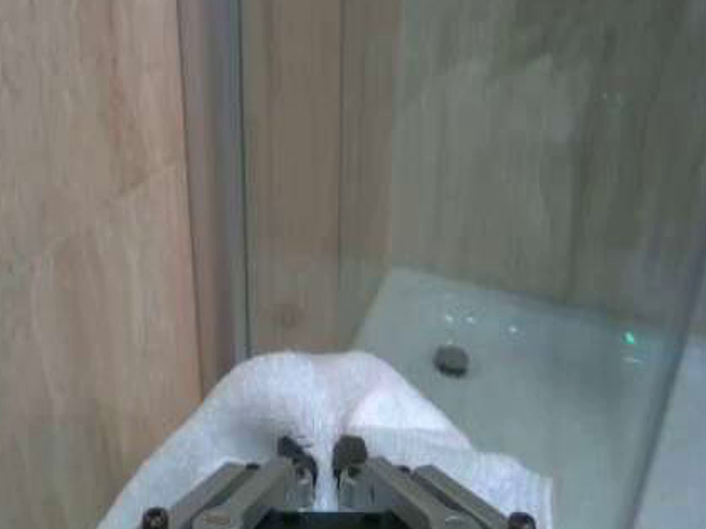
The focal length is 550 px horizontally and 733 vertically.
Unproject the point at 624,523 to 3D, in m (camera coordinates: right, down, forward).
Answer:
(0.219, 0.158, 0.471)

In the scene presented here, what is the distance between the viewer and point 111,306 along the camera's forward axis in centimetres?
38.3

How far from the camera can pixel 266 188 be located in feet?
1.519

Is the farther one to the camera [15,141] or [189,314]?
[189,314]

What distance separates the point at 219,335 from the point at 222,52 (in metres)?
0.192

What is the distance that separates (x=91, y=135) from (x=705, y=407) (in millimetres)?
461

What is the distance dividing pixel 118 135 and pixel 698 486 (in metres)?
0.482

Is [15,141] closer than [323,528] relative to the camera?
No

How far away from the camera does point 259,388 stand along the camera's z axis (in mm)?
187

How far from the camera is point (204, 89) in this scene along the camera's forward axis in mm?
429

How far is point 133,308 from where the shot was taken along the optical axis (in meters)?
0.409

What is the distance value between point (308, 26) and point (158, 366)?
24.3cm

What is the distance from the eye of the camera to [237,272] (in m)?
0.483

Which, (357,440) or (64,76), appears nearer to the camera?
(357,440)

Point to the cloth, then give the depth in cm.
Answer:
(318, 408), 18.5 cm

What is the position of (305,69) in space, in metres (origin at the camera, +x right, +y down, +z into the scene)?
(-0.038, -0.115, 0.430)

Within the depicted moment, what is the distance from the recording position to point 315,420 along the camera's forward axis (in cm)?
18.3

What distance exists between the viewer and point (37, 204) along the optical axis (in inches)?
12.08
